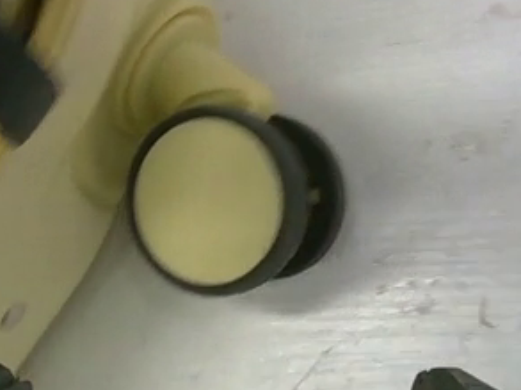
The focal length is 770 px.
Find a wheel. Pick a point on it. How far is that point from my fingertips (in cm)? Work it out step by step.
Where the fingertips would meet: at (214, 380), depth ~ 14.9 cm
Wheel: at (233, 189), depth ~ 21.6 cm
Ahead = object depth - fingertip depth = 21.6 - 14.9 = 6.7 cm
Right of the fingertips ~ 0.4 cm
Down from the fingertips ~ -4.5 cm
Distance = sqrt(ahead**2 + right**2 + down**2) = sqrt(6.7**2 + 0.4**2 + (-4.5)**2) = 8.1 cm
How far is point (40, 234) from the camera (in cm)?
23.1
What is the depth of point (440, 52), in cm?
25.2
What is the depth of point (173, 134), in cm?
21.8
